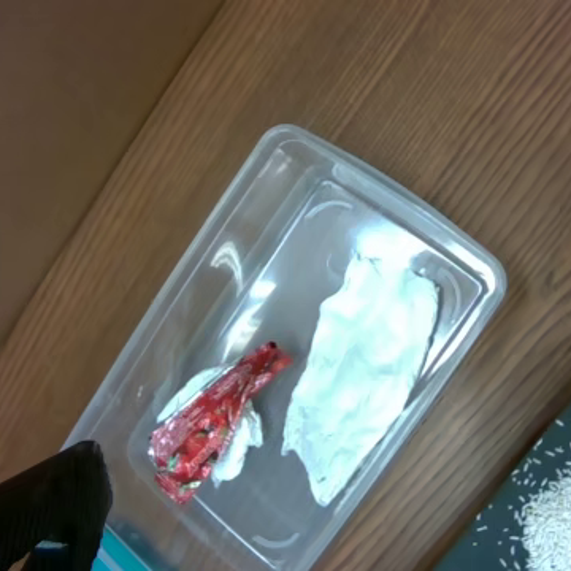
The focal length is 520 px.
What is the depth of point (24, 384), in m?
0.509
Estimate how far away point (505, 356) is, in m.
0.389
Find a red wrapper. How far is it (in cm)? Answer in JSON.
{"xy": [189, 441], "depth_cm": 40.1}
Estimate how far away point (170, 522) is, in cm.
45.5
